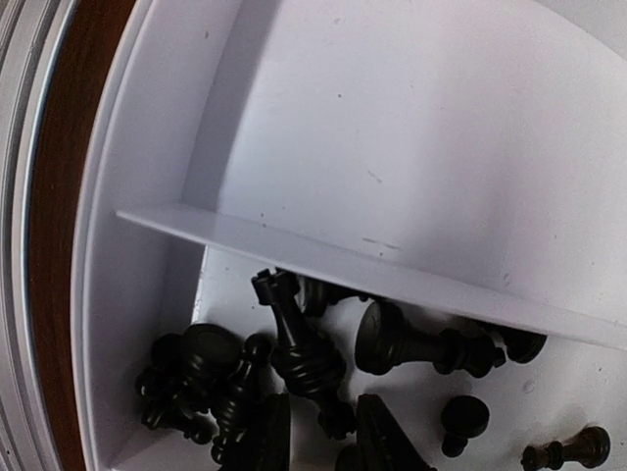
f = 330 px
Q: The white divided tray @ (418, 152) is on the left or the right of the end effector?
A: right
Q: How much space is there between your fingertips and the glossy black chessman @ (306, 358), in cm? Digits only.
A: 2.4
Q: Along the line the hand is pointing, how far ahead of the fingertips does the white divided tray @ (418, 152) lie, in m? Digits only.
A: 0.025
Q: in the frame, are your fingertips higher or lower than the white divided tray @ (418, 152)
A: lower
